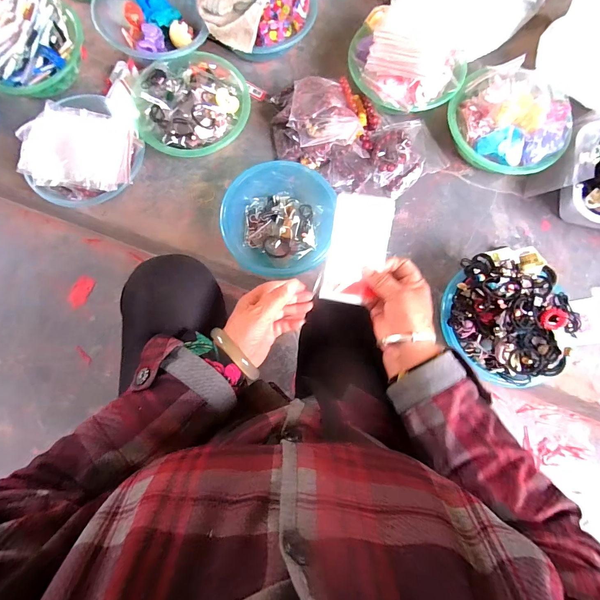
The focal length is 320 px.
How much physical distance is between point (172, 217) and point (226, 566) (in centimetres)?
59.7

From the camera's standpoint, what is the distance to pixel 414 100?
0.648 metres

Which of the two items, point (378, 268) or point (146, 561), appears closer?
point (146, 561)

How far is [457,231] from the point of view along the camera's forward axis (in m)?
0.705

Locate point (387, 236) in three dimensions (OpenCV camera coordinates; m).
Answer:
(0.102, -0.077, 0.394)

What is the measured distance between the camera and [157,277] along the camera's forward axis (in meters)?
0.377

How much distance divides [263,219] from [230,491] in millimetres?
525

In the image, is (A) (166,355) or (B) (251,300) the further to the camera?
(B) (251,300)

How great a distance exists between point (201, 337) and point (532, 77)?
0.825 meters

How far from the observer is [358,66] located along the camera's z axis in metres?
0.654

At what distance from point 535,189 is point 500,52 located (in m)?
0.361

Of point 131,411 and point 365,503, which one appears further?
point 131,411

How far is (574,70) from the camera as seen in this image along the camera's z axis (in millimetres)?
735

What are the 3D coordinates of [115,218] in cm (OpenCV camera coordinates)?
(-40.0, -17.7, 65.9)

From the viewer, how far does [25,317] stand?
774mm

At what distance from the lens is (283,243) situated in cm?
65.2

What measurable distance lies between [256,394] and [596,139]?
0.787 m

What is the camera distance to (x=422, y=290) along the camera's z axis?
15.26 inches

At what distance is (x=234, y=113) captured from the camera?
0.637m

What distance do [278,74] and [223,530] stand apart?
33.48 inches

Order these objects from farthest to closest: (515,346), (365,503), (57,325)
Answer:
(57,325)
(515,346)
(365,503)

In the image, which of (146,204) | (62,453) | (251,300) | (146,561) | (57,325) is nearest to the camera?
(146,561)

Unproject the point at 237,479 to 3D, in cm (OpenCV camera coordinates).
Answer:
(-4.4, 12.2, 21.8)
